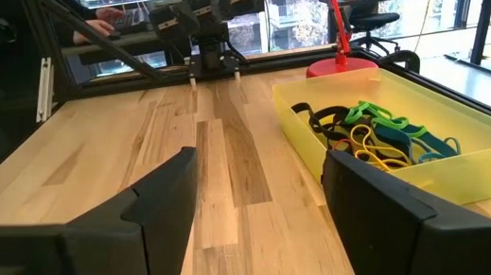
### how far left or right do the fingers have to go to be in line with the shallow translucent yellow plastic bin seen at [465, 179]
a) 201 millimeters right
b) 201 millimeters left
a

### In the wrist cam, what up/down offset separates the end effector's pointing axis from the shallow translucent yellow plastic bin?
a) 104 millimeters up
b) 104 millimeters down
b

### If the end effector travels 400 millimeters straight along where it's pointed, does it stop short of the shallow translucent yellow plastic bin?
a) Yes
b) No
b

